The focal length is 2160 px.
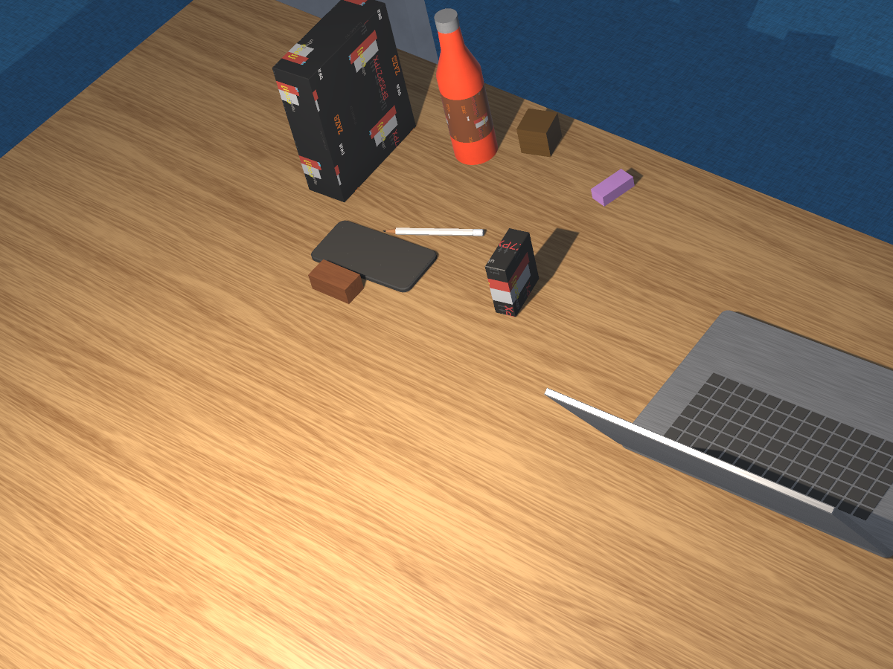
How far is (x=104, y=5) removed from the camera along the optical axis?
4381 millimetres

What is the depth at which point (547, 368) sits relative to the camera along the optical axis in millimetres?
2627

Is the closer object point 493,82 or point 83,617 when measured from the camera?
point 83,617

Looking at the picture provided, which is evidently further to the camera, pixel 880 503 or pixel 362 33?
pixel 362 33

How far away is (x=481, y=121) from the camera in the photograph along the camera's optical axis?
2862mm

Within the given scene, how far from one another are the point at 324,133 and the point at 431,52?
1.176 m

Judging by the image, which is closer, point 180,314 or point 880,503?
point 880,503

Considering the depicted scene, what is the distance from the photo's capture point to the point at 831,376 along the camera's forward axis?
2520 millimetres

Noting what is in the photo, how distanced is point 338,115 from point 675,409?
2.069 feet

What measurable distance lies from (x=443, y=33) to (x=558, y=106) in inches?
45.54

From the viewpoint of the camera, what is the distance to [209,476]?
2.605 meters

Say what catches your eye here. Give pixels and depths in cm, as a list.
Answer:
- bottle (463,94): 282.2 cm
- phone (375,256): 280.8 cm

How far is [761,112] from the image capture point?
3798 mm

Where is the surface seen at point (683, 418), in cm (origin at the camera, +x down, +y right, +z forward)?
(9.7, 27.6, 251.5)

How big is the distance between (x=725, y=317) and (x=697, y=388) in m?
0.117

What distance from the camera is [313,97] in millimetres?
2772

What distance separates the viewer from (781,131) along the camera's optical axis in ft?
12.319

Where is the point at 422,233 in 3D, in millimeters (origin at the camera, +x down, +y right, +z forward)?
(-132, -32, 2825)
